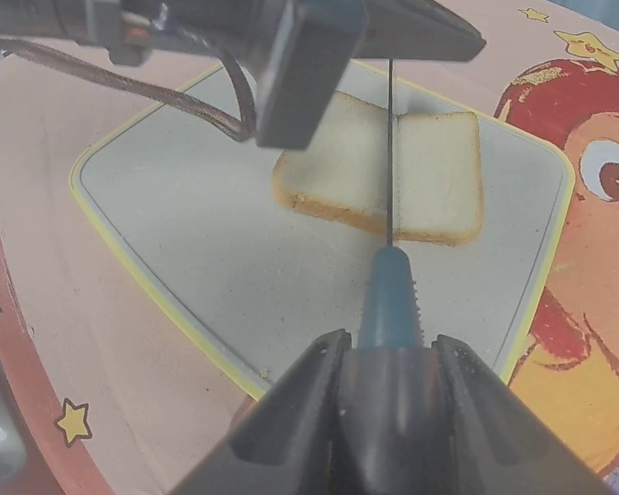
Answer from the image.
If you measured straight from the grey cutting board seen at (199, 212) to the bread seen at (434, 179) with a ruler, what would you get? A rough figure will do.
0.12 m

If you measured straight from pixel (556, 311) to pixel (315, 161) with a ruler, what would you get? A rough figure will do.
0.13 m

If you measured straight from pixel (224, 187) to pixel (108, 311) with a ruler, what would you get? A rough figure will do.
0.08 m

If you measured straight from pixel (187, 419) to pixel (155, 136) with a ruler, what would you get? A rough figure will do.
0.16 m

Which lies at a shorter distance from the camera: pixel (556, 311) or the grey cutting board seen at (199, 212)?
pixel (556, 311)

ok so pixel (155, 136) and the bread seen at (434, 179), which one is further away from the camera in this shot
pixel (155, 136)

